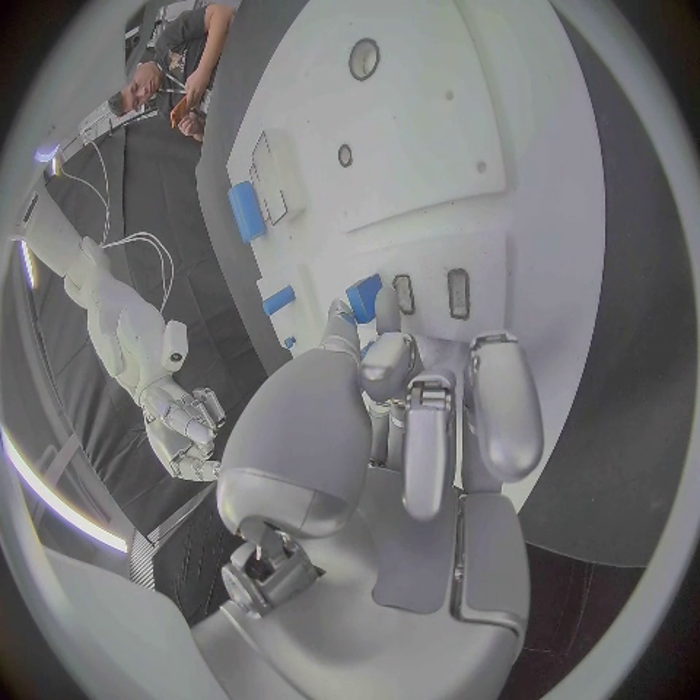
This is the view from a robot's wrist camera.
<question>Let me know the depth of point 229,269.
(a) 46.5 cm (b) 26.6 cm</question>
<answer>(a) 46.5 cm</answer>
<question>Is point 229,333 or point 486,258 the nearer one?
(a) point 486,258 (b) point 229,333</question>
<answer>(a) point 486,258</answer>
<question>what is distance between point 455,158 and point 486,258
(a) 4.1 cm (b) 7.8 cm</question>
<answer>(a) 4.1 cm</answer>
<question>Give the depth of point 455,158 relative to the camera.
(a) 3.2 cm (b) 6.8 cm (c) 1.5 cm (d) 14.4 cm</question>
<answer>(b) 6.8 cm</answer>
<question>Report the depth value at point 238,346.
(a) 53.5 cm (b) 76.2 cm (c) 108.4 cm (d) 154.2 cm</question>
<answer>(c) 108.4 cm</answer>
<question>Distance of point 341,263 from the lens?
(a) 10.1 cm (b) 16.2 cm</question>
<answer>(b) 16.2 cm</answer>
